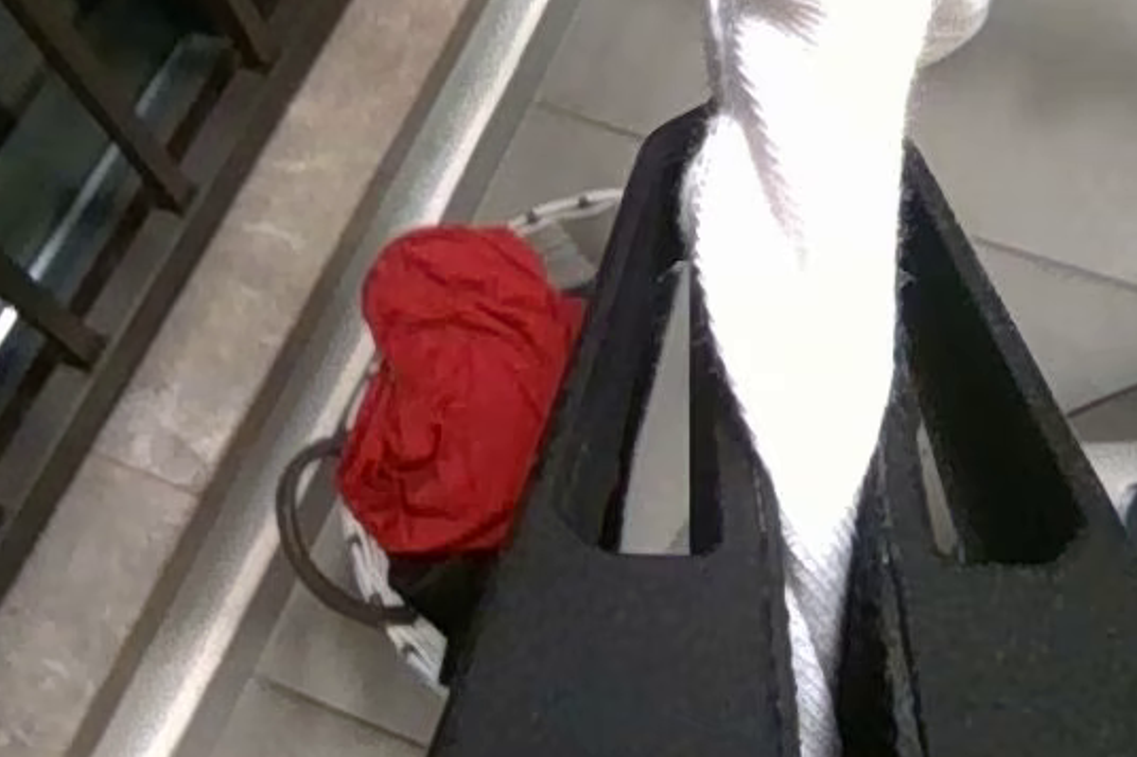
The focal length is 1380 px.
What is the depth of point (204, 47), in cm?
102.1
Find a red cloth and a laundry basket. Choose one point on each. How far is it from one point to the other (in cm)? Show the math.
Red cloth: at (474, 327), depth ≈ 86.5 cm
Laundry basket: at (550, 236), depth ≈ 97.5 cm
Gap across the image ≈ 6.8 cm
Depth gap = 97.5 − 86.5 = 11.0 cm
Straight-line distance = √(gap across the image² + depth gap²) = √(6.8² + 11.0²) = 12.9 cm
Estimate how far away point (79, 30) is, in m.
0.865
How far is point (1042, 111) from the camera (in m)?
1.364
